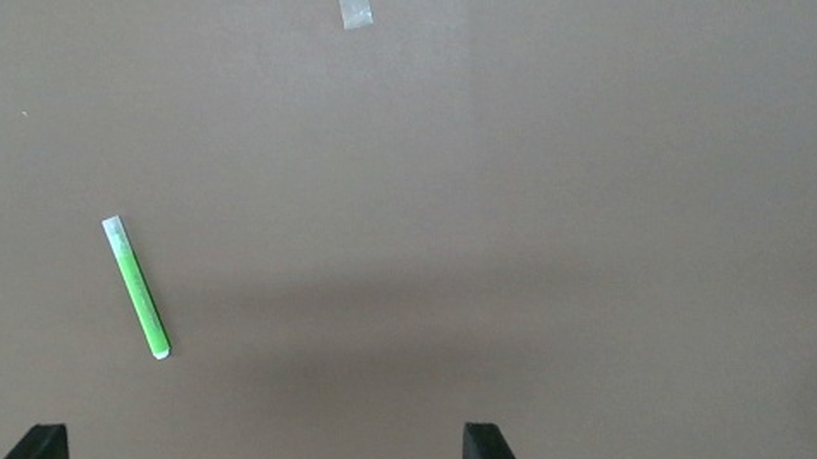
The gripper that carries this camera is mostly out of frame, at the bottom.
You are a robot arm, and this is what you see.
**Question:** Where along the depth axis is the green pen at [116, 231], counting from the camera?
(A) 1.14 metres
(B) 0.58 metres
**Answer:** (B)

**Question:** what's the side-to-side gap from the fingers to the green pen
(A) 0.16 metres left
(B) 0.16 metres right
**Answer:** (A)

